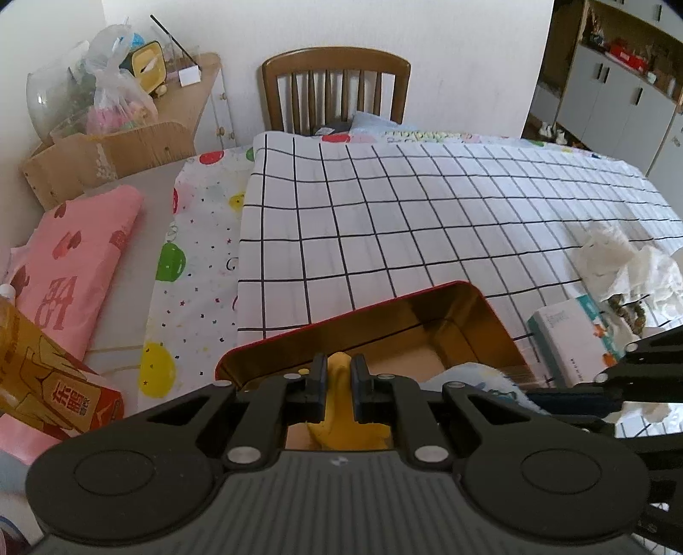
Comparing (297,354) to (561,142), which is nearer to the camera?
(297,354)

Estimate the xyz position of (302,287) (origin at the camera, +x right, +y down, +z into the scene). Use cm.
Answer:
(-3.2, 0.3, 28.4)

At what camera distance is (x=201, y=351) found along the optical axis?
24.5 centimetres

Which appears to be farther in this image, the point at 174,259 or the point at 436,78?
the point at 436,78

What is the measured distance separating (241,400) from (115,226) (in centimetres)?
33.0

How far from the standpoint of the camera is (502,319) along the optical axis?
0.26 m

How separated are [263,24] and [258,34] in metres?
0.04

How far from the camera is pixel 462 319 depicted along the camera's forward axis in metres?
0.23

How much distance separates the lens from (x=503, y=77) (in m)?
0.98

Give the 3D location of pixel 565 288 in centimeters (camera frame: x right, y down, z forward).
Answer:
(24.6, 0.5, 28.3)

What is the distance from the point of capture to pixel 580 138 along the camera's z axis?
71.61 inches

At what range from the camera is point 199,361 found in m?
0.24

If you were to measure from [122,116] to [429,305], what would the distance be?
55.2 cm

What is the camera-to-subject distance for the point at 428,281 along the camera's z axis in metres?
0.29

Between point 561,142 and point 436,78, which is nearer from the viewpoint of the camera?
point 436,78

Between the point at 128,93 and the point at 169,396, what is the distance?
0.52 meters

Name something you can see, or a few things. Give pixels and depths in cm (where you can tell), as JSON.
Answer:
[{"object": "drink carton", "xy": [38, 372]}, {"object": "folded pink cloth", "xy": [72, 256], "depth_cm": 28.6}, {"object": "wooden chair", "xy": [337, 59], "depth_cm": 78.9}, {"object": "yellow soft cloth", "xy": [339, 406]}, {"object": "red tin box", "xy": [443, 295], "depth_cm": 21.7}, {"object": "tissue box", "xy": [567, 337], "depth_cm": 22.5}]

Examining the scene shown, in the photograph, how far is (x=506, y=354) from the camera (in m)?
0.19
